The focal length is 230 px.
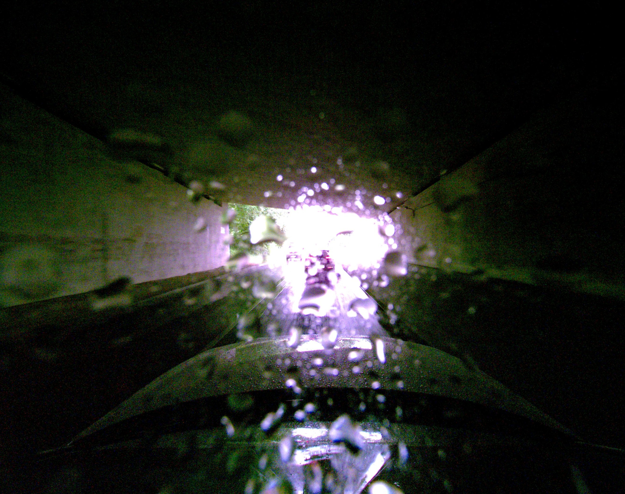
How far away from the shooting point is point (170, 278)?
37.5 feet

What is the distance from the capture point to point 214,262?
54.3ft

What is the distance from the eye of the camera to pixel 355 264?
59.8ft

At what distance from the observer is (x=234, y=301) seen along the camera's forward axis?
22.4ft

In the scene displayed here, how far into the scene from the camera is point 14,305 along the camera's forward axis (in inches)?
223

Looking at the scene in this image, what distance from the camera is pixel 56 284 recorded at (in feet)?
21.7

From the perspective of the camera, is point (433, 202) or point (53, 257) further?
point (433, 202)

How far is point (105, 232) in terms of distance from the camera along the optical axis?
815 cm

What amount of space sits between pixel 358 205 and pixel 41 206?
1788 cm

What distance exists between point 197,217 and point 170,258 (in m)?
3.65

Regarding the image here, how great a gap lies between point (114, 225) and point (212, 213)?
822cm

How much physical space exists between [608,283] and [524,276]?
2.16m

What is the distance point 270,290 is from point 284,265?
11.0 m

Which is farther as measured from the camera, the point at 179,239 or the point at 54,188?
the point at 179,239

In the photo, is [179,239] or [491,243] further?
[179,239]

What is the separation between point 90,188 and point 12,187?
201cm

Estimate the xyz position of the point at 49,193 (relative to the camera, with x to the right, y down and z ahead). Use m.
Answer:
(-7.46, -1.43, 6.53)

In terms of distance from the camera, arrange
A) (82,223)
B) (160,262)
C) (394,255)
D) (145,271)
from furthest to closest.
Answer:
(394,255) > (160,262) > (145,271) > (82,223)

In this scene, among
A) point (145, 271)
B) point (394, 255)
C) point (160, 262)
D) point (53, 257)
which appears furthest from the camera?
point (394, 255)

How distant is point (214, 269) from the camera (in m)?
15.9

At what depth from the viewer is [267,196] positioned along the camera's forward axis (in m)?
16.9

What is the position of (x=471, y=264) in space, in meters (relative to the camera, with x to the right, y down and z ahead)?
(6.63, 0.82, 10.02)

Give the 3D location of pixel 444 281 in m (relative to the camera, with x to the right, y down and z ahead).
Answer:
(4.55, 1.27, 8.33)
